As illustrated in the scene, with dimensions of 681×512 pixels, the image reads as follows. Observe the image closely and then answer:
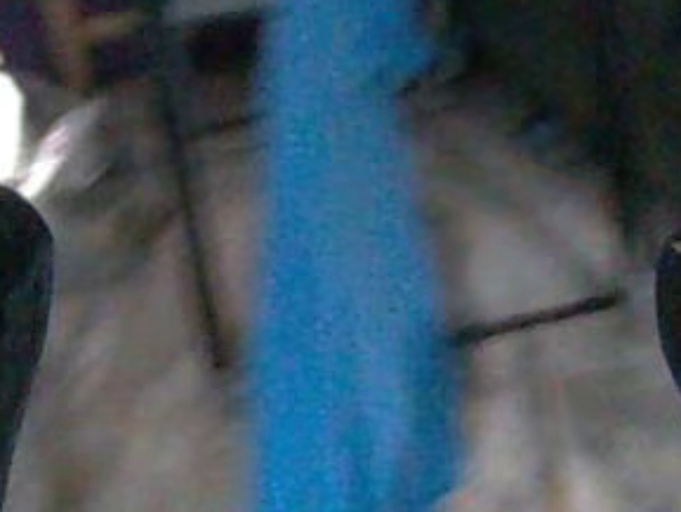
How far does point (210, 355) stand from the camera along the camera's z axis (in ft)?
3.840

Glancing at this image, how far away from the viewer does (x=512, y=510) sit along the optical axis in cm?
104.9

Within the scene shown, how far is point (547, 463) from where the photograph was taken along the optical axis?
1098 millimetres

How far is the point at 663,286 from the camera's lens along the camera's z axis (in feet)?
0.340

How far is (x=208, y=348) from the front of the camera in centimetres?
116.9

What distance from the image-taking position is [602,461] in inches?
43.18
